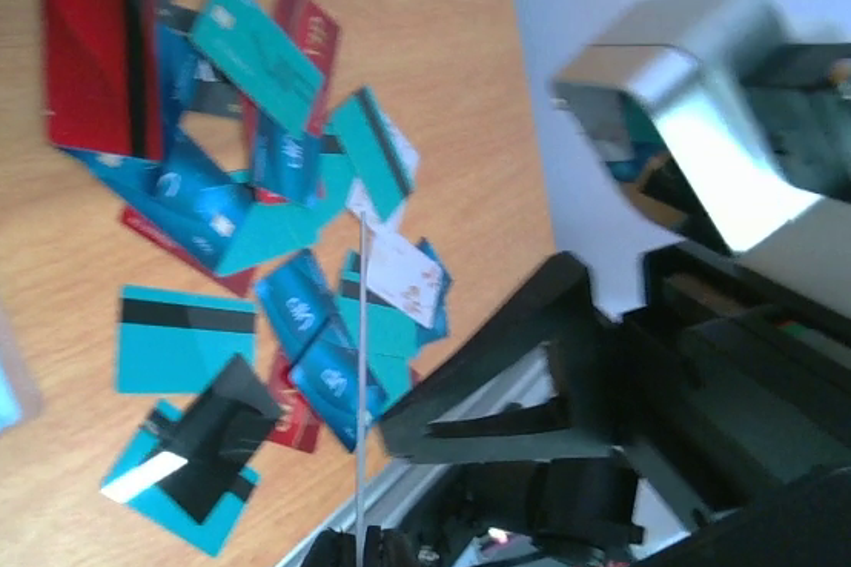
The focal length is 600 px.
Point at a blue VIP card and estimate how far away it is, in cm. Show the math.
Pixel: (180, 338)
Edges: (184, 393), (189, 296)
Apparent size = √((189 - 184)² + (393 - 296)²) = 97 px
Real size ≈ 5.2 cm
Distance = focal length · real size / apparent size = 600 · 5.2 / 97 = 32.2 cm
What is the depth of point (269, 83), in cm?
35.3
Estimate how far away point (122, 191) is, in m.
0.291
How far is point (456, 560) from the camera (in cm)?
50.1
